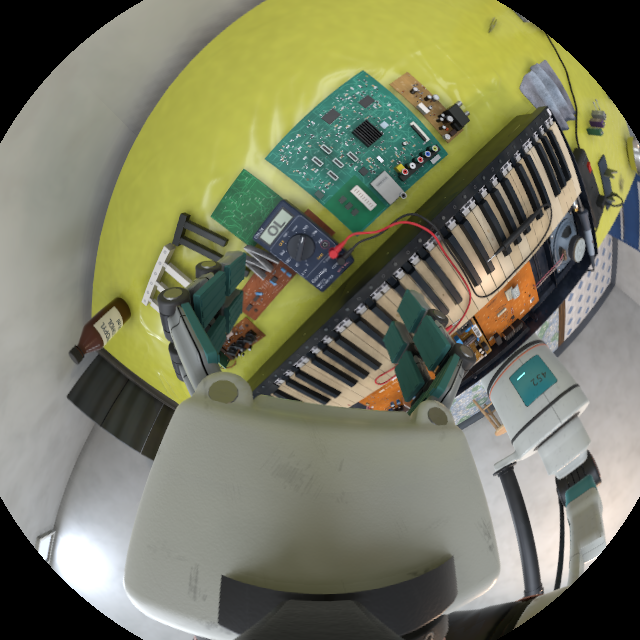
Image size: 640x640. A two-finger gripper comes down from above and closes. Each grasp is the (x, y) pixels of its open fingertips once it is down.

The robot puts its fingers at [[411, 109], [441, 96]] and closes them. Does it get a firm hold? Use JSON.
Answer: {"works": true}

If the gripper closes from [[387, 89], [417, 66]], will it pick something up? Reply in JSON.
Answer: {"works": false, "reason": "slips"}

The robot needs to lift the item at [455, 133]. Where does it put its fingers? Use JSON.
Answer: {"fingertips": [[416, 115], [442, 96]]}

